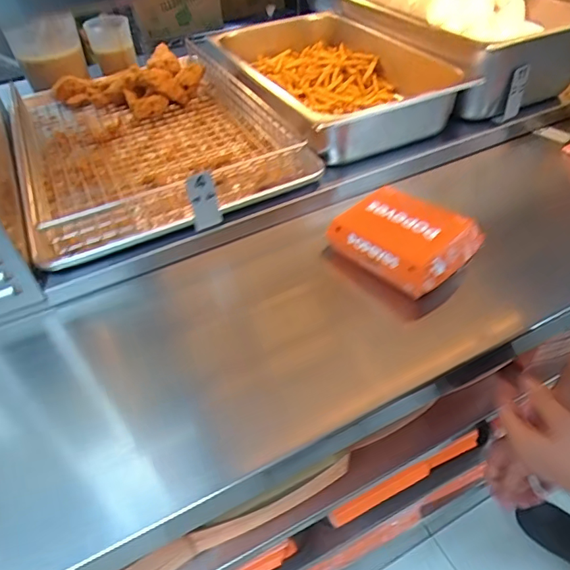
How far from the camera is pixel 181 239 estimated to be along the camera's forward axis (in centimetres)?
66.9

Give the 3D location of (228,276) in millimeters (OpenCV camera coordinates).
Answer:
(-84, -12, 671)

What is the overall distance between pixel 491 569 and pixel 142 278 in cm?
105.6

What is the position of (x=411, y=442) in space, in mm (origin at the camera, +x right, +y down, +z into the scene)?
(211, 263, 758)

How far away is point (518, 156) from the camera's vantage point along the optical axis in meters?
0.889

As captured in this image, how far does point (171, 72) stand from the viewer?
99.5 centimetres

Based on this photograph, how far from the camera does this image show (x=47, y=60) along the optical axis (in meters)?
1.093

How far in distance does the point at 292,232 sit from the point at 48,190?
40.8 cm

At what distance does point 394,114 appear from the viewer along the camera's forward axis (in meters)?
0.730

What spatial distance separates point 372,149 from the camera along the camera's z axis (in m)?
0.763

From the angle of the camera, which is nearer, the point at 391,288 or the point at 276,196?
the point at 391,288

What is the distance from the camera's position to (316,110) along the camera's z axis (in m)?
0.902

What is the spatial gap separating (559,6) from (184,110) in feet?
2.575

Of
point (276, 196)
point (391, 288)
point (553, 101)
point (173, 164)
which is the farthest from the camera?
point (553, 101)

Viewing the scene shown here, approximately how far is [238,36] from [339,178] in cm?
48.3

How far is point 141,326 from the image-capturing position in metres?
0.666

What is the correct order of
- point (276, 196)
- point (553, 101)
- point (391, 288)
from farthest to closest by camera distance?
point (553, 101)
point (276, 196)
point (391, 288)

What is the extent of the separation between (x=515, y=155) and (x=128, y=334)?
785 mm

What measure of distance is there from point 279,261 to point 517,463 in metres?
0.411

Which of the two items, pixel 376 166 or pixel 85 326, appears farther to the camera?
pixel 376 166

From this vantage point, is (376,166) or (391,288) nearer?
(391,288)

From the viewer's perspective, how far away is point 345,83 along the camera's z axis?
3.116 feet

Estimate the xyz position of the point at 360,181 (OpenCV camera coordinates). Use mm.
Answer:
(128, -175, 768)
